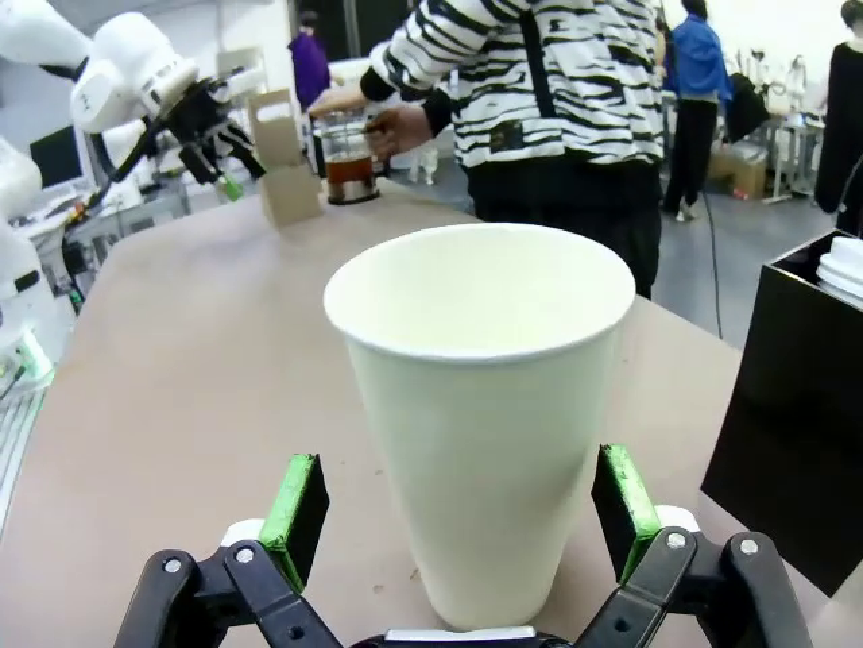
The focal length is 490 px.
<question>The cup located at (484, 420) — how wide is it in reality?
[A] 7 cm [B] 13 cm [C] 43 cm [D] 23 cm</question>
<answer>A</answer>
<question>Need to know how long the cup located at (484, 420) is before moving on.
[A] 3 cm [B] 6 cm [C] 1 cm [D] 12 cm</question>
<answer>D</answer>
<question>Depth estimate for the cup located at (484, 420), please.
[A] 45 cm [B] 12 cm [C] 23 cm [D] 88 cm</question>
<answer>B</answer>
